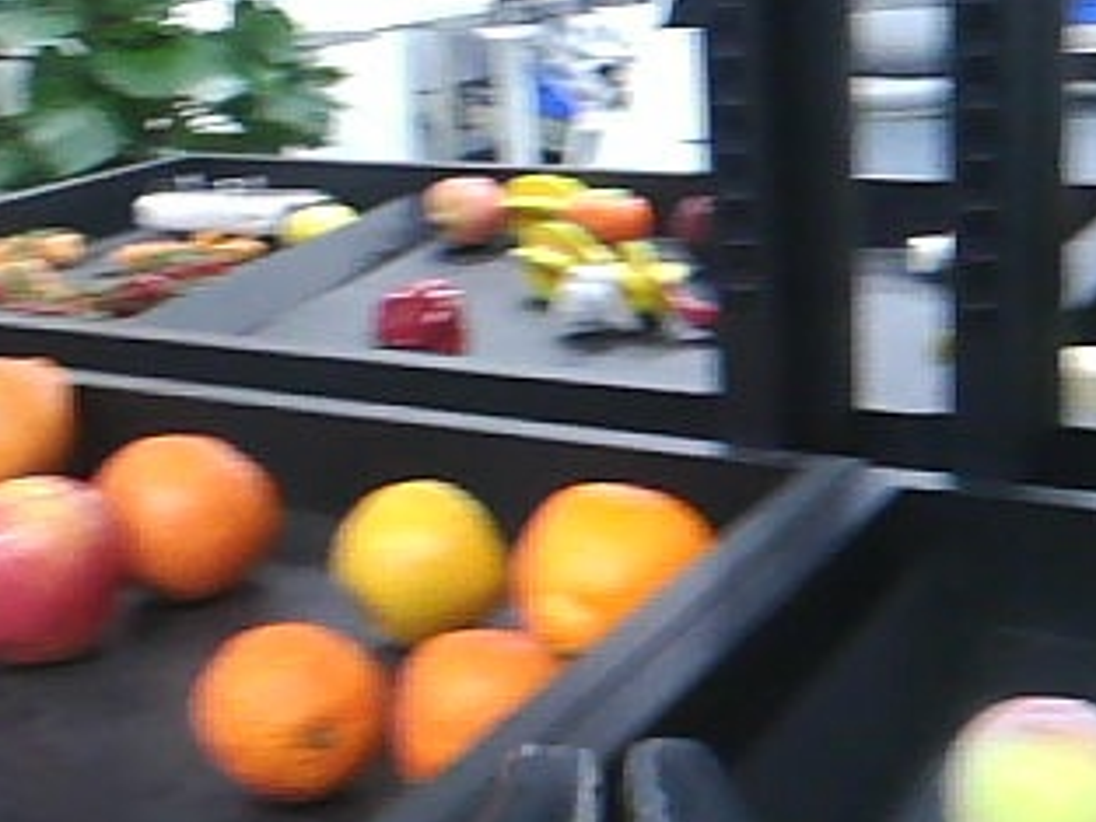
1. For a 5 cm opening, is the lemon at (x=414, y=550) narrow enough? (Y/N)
N
